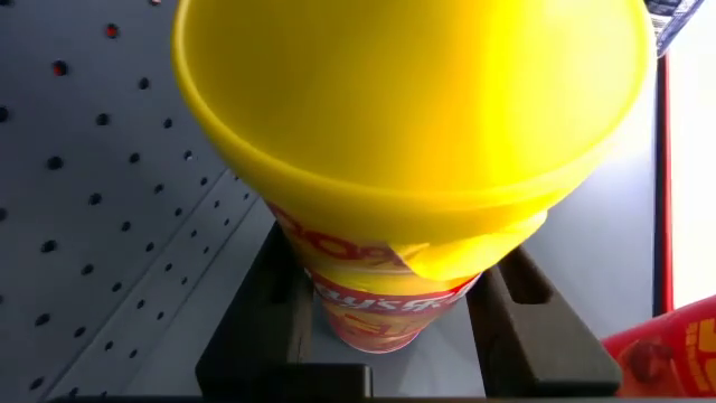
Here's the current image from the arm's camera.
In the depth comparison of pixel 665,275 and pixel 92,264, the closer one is pixel 92,264.
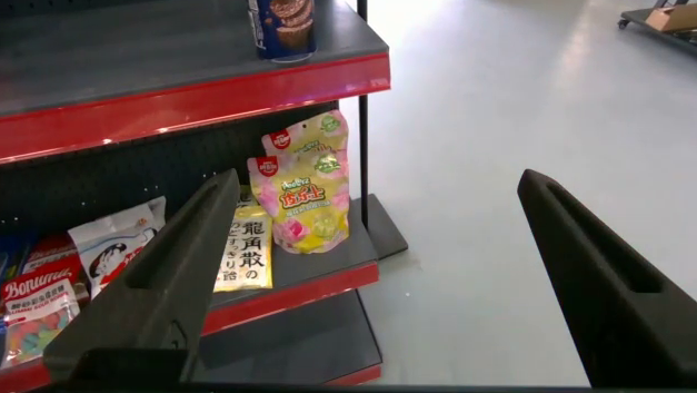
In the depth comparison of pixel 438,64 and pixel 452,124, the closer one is pixel 452,124.
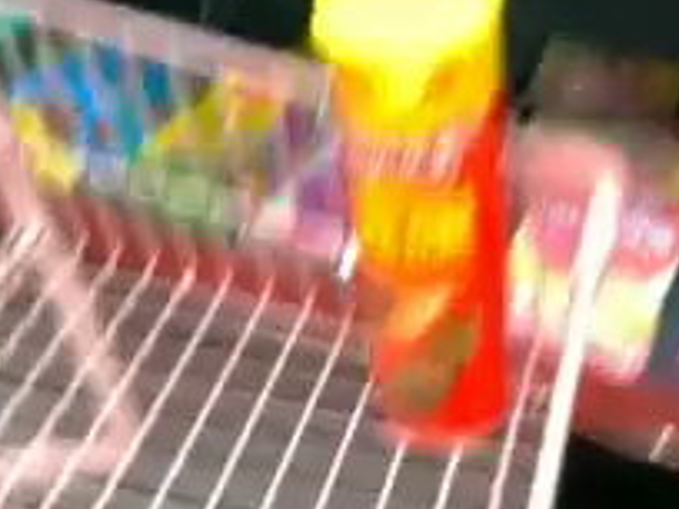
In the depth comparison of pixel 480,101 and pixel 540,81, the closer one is pixel 480,101.
